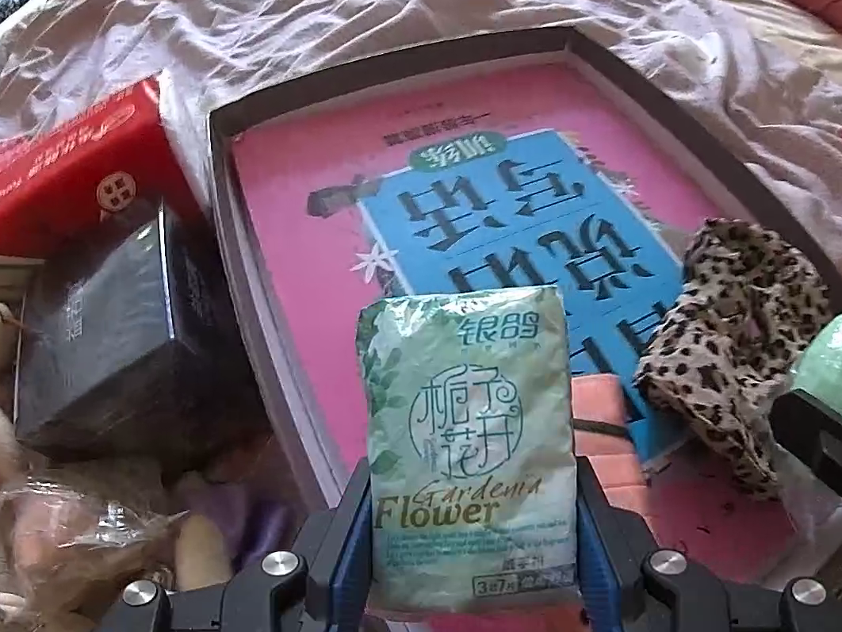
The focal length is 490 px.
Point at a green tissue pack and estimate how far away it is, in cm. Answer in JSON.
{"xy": [470, 448], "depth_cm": 9.9}
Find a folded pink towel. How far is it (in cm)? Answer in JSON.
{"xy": [611, 432], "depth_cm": 14.0}
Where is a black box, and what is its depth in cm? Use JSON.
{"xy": [108, 338], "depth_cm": 11.2}
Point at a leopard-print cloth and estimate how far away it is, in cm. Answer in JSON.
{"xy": [735, 329], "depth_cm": 16.0}
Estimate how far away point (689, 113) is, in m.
0.21
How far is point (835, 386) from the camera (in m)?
0.12
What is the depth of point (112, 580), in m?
0.10
